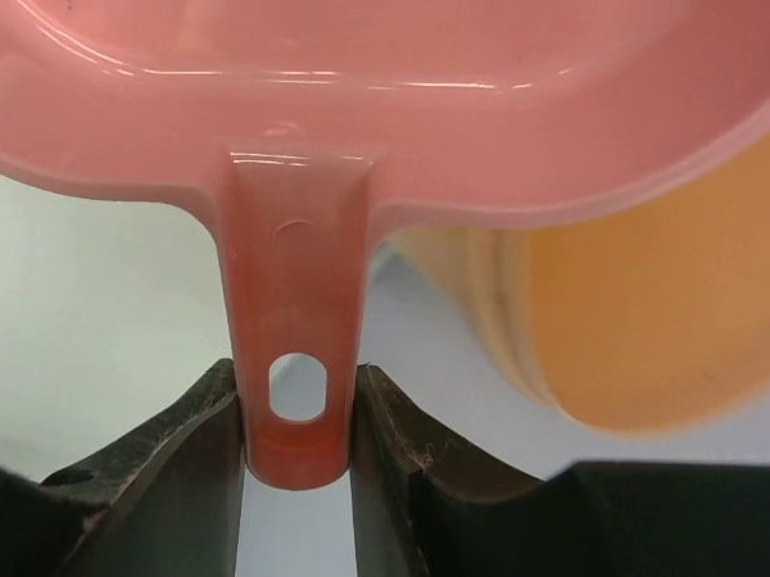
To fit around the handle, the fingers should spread 26 mm.
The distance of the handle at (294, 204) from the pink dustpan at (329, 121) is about 18 mm.
